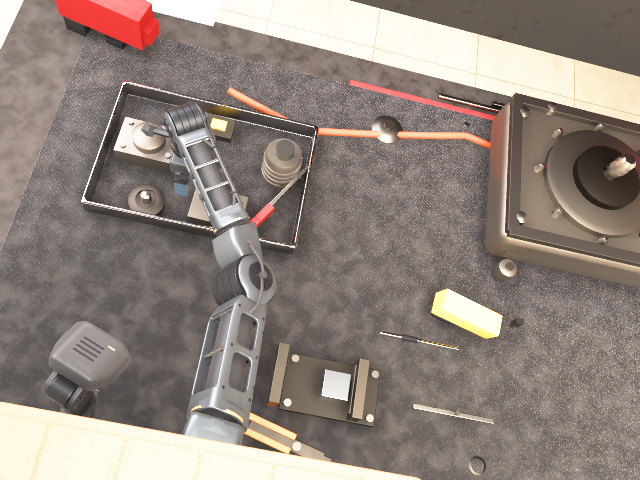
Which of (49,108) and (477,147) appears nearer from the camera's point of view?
(49,108)

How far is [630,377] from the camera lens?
5.128 feet

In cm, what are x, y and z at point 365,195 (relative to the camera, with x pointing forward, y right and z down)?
(162.4, 12.1, -11.8)

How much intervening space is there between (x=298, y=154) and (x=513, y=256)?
619 mm

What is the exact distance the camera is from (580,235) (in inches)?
61.14

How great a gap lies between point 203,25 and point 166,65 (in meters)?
0.182

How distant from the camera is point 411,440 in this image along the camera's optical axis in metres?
1.405

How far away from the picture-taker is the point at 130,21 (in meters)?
1.531

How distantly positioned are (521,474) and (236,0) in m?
2.299

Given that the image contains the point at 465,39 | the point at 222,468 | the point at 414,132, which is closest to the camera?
the point at 222,468

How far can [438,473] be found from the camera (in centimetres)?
138.8

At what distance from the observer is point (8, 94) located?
5.116 ft

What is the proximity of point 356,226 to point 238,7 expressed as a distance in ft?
5.375

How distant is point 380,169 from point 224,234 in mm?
621

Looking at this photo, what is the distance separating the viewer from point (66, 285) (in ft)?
4.584

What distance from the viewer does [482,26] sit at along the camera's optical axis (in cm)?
194.3

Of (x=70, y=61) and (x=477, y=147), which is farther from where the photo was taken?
(x=477, y=147)

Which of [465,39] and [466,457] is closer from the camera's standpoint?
[466,457]

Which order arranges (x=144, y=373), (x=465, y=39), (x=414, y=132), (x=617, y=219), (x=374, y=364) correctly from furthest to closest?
(x=465, y=39), (x=414, y=132), (x=617, y=219), (x=374, y=364), (x=144, y=373)

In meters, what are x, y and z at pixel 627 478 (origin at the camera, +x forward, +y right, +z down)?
(1.462, 0.736, 0.571)

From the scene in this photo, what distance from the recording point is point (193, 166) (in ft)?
3.942

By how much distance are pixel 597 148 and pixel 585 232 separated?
0.229 meters

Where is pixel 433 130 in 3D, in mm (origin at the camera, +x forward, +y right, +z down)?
(1743, 324, -312)
